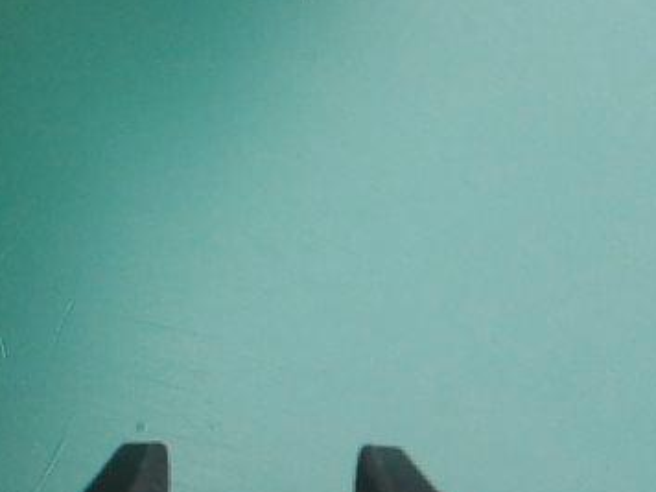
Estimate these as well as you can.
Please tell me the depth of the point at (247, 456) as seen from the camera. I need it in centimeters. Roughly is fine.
That's 40 cm.
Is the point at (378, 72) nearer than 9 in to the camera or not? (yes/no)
No.
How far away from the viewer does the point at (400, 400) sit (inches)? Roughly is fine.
16 in.
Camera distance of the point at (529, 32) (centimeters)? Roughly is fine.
49 cm from the camera.
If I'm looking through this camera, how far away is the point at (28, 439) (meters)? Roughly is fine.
Around 0.39 m.
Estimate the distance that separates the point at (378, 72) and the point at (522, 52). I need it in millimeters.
The distance is about 74 mm.
